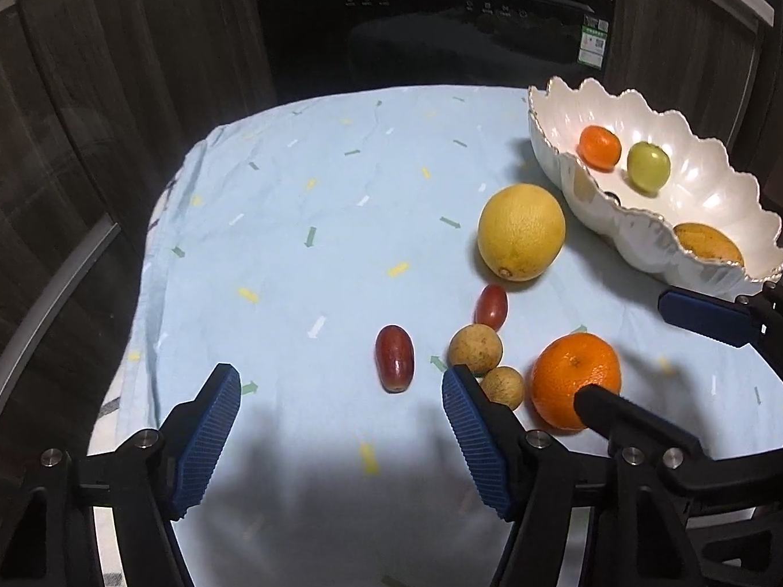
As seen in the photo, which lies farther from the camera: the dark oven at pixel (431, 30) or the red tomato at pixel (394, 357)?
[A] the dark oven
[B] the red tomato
A
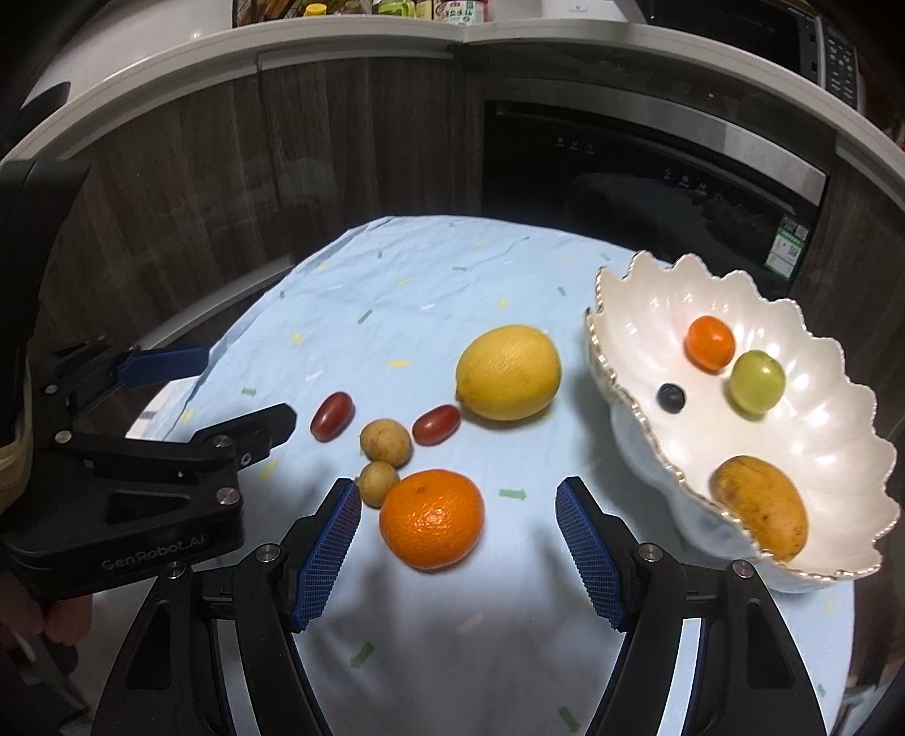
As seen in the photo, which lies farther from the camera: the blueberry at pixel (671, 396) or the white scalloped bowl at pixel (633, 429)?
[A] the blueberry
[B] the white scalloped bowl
A
